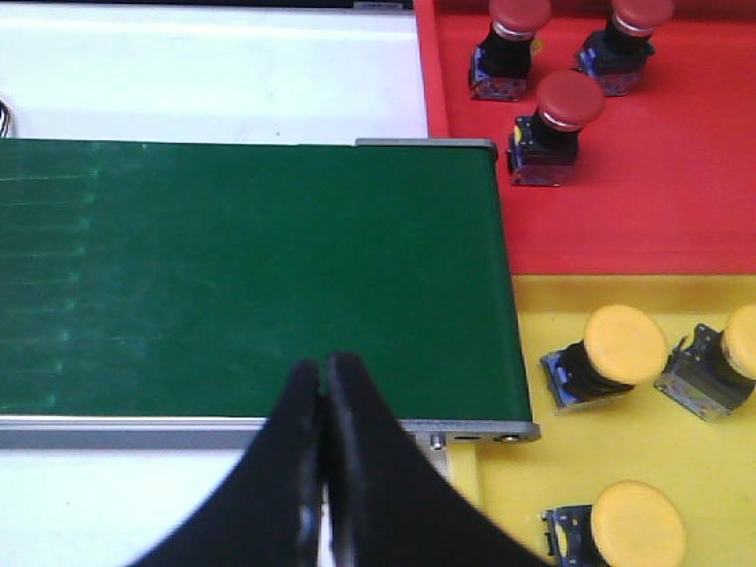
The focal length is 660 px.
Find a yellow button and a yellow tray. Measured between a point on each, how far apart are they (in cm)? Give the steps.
Yellow button: at (638, 527), depth ~ 27.0 cm
Yellow tray: at (643, 438), depth ~ 36.1 cm
Offset in the image plane ~ 4.6 cm
Depth offset = 36.1 - 27.0 = 9.1 cm
Total distance = sqrt(offset in the image plane**2 + depth offset**2) = sqrt(4.6**2 + 9.1**2) = 10.2 cm
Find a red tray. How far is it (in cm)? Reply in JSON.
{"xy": [658, 197], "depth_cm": 43.3}
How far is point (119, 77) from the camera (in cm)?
47.0
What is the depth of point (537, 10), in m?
0.41
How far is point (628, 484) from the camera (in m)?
0.28
